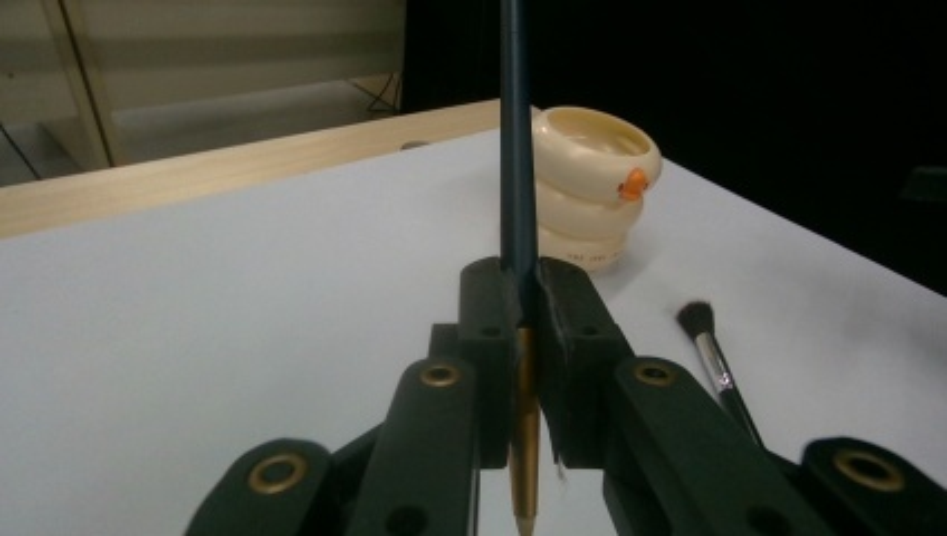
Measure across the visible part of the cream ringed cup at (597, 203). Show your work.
Physical size ≈ 12.5 cm
Endpoints: (597, 110), (597, 269)
Size in the image = 269 - 110 = 159 px
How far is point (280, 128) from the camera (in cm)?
173.2
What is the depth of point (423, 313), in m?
0.308
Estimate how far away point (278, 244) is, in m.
0.331
